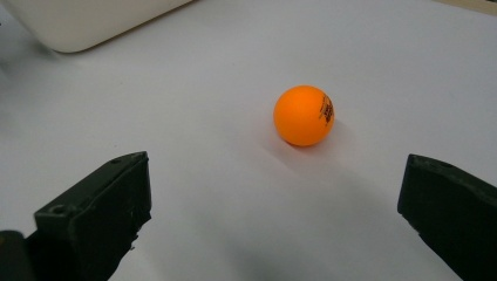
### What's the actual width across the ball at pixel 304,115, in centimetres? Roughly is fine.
Approximately 4 centimetres.

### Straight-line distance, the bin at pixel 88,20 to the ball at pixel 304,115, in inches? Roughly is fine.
9 inches or so.

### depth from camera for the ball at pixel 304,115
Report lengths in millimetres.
Estimated at 157 millimetres.

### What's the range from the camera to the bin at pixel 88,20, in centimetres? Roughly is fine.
I'd say 24 centimetres.

